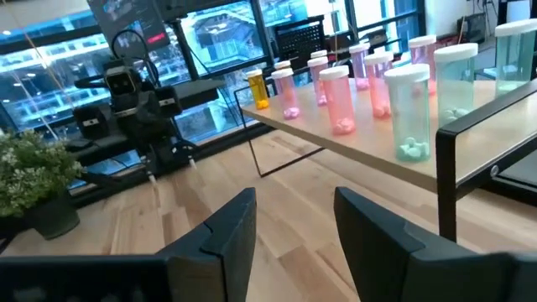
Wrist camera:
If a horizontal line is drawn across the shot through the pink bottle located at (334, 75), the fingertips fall below it.
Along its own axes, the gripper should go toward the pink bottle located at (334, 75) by 4.2 cm right and 3.4 cm up.
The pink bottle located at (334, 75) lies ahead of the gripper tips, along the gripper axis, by 15.0 cm.
